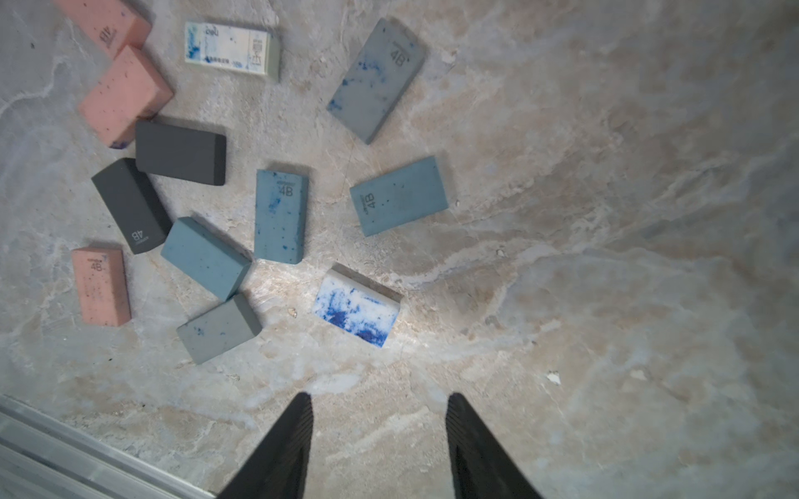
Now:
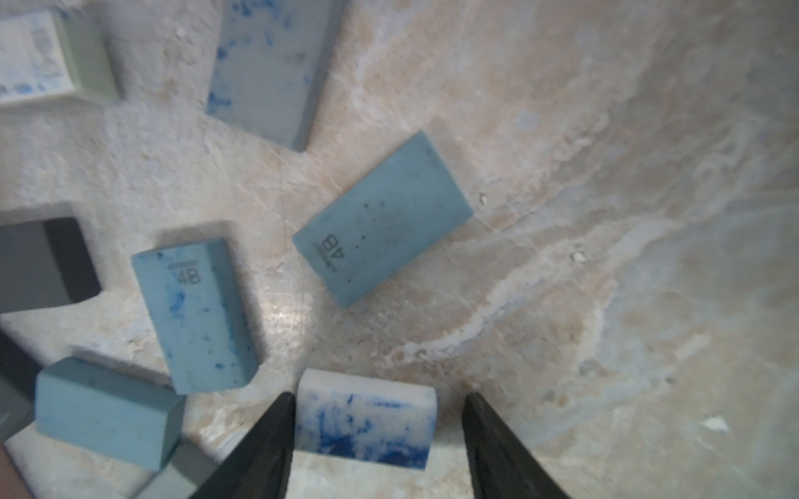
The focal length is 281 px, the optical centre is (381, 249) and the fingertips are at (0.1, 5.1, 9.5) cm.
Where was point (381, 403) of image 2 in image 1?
[369, 298]
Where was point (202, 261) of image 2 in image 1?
[297, 185]
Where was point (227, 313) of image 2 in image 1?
[299, 218]
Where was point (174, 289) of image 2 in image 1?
[275, 195]
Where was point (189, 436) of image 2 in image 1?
[244, 290]
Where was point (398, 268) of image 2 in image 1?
[400, 225]
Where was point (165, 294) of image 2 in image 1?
[269, 196]
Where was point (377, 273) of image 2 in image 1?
[388, 222]
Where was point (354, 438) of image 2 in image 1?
[347, 315]
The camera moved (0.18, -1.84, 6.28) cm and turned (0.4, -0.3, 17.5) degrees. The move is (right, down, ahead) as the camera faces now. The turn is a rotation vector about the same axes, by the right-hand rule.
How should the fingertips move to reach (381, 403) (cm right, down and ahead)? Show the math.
Same point in image 1: (369, 298)
Lens distortion: small
With the camera's turn undone = (369, 298) rotated by (-0.4, 0.3, -17.5) degrees = (386, 301)
Disparity in y = 301 - 403 = -102 px
Pixels from centre = 301 - 249 = 52 px
Depth = (focal length * move down - pixels from centre * move ahead) / disparity = (281 * (-1.84) - 52 * 6.28) / (-102) = (-517.04 - 326.56) / (-102) = -843.6 / (-102) = 8.3 cm
Right of the camera ≈ 0.0 cm
Down from the camera ≈ 4.2 cm
From the fingertips = (right, down, depth) - fingertips = (0.0, 4.2, 8.3) - (0.1, 5.1, 9.5) = (-0.1, -0.9, -1.2) cm
Is that point where the fingertips would close? maybe
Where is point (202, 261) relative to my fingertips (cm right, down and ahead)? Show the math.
Same point in image 1: (297, 185)
Lens distortion: small
With the camera's turn undone = (297, 185) rotated by (-0.4, 0.3, -17.5) degrees = (284, 215)
Disparity in x = 284 - 202 = 82 px
Pixels from centre = 284 - 381 = -97 px
Depth = (focal length * move right - pixels from centre * move ahead) / disparity = (281 * 0.18 - (-97) * 6.28) / 82 = (50.58 - (-609.16)) / 82 = 659.74 / 82 = 8.0 cm
Right of the camera = (x - centre x) * depth / focal length = (202 - 381) * 8.0 / 281 = -5.1 cm
Down from the camera = (y - centre y) * depth / focal length = (261 - 249) * 8.0 / 281 = 0.3 cm
From the fingertips = (right, down, depth) - fingertips = (-5.1, 0.3, 8.0) - (0.1, 5.1, 9.5) = (-5.2, -4.8, -1.5) cm
Is that point where the fingertips would close? no
